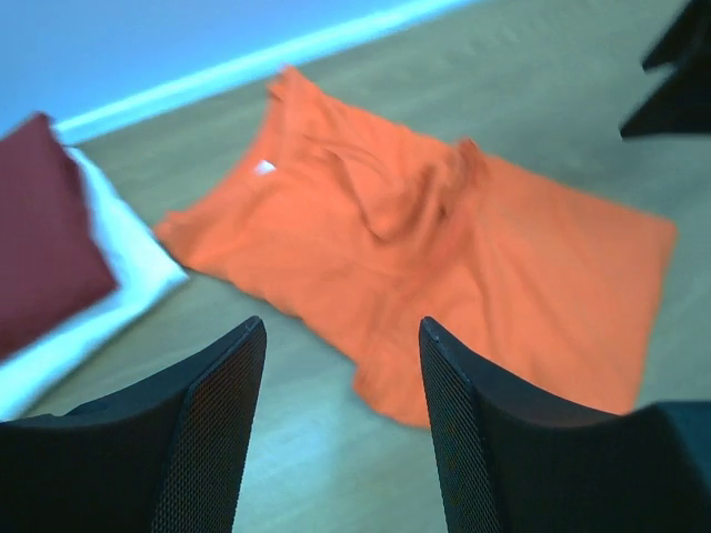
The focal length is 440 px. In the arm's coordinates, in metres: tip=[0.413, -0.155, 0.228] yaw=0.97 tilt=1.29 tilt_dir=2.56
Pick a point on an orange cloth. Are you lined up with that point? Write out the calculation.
Orange cloth: at (379, 227)
Going straight down, the gripper lands at: (362, 403)
Error right in the picture ≈ 0.016 m
Error up in the picture ≈ 0.145 m
Picture right, in the arm's axes = (cos(yaw), sin(yaw)) = (cos(0.97), sin(0.97)) = (0.565, 0.825)
Picture up, in the arm's axes = (-sin(yaw), cos(yaw)) = (-0.825, 0.565)
Move = error right * picture right + error up * picture up = 0.016 * (0.565, 0.825) + 0.145 * (-0.825, 0.565) = (-0.111, 0.095) m
Target = tip + move = (0.413, -0.155) + (-0.111, 0.095) = (0.302, -0.060) m
Length of the move = sqrt((-0.111)^2 + 0.095^2) = 0.146 m
Lined up (within 0.02 m)? 0.146 >= 0.02, so no
